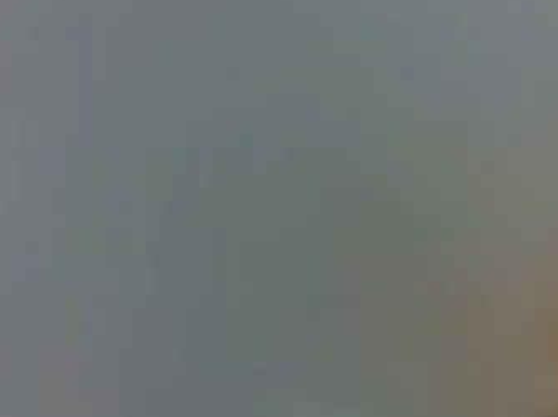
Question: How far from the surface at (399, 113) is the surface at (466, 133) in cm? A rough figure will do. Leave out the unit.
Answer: 5

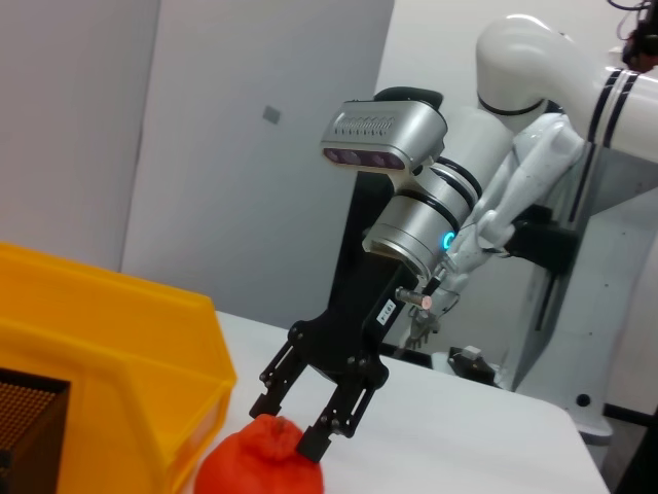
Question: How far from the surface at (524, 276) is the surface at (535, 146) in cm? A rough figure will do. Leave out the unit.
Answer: 77

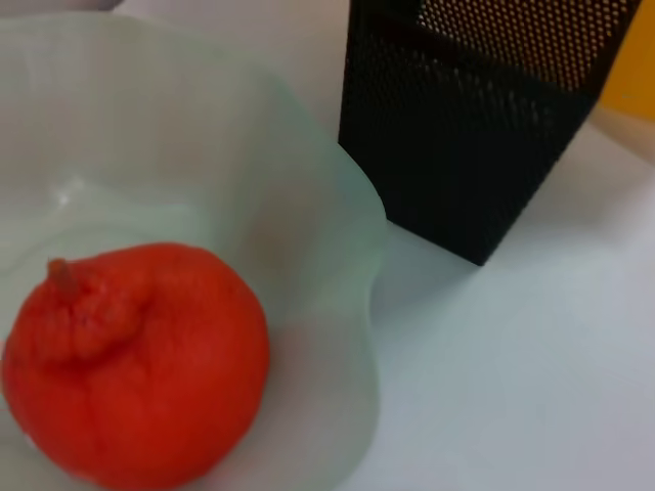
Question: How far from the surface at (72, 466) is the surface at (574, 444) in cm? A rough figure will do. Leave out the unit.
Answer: 17

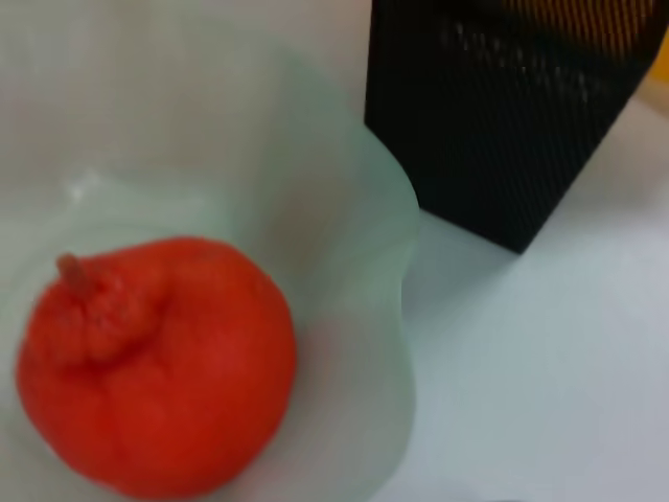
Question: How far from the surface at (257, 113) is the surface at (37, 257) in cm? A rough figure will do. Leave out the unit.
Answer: 10

